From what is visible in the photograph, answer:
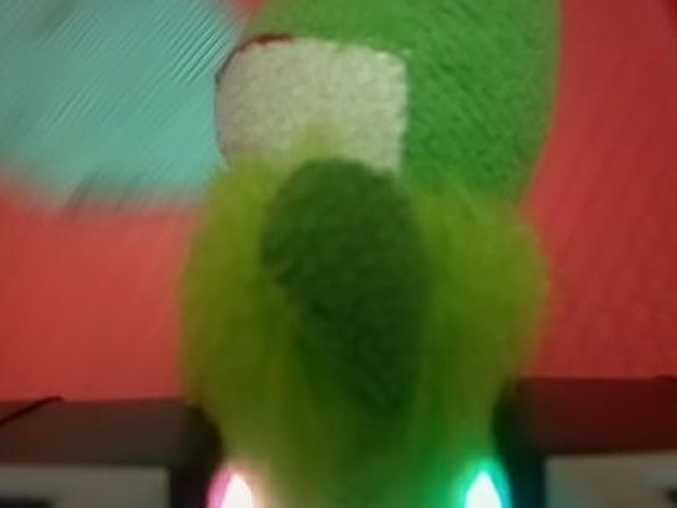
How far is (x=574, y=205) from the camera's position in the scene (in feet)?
0.517

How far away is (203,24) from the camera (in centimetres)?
13.9

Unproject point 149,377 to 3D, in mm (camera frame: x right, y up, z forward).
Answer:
(-49, -32, 145)

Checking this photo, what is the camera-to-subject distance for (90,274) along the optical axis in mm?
143

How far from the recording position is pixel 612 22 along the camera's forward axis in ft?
0.519

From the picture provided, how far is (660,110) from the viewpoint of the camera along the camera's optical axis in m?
0.160

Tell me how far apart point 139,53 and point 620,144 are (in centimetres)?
13.6

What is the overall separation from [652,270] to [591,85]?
0.187 ft

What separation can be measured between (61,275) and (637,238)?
0.524 feet

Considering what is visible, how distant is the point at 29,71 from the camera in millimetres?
136

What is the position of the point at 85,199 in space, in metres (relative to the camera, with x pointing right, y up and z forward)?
(-0.065, 0.014, 0.141)

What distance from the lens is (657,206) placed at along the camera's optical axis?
16.1 cm

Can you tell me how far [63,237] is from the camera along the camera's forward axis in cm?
14.1

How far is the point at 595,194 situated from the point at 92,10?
14.6cm

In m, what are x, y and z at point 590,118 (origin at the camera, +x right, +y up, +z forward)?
(0.073, 0.039, 0.158)

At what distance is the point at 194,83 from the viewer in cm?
14.0

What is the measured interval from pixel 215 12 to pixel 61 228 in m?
0.068
